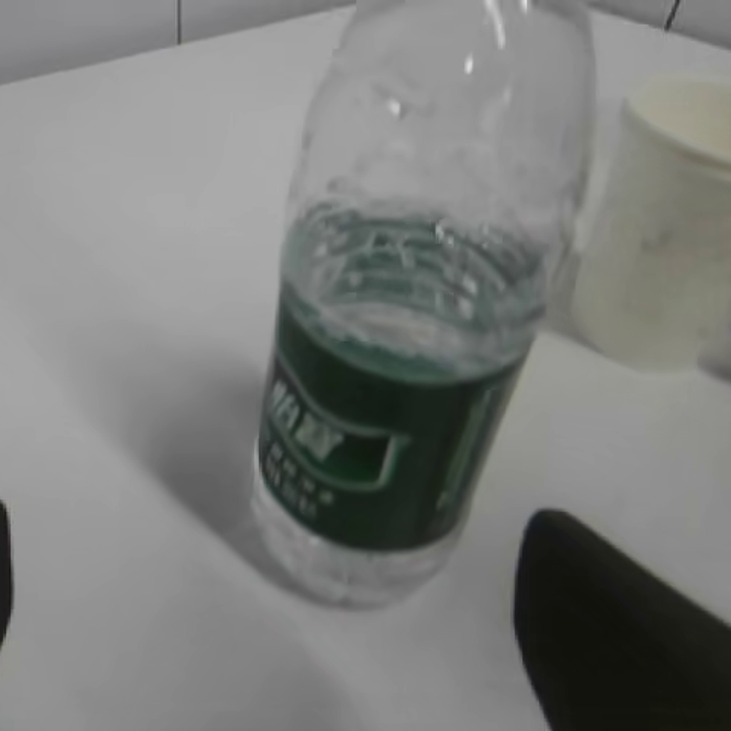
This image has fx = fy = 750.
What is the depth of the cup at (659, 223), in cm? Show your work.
Physical size ~ 10.3 cm
Opposite edges: (659, 79), (659, 369)
Size in the image = 369 - 79 = 290 px
Distance = focal length * physical size / size in the image = 750 * 10.3 / 290 = 26.6 cm
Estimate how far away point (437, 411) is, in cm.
14.5
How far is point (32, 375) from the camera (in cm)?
24.6
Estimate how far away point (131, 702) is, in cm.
16.6
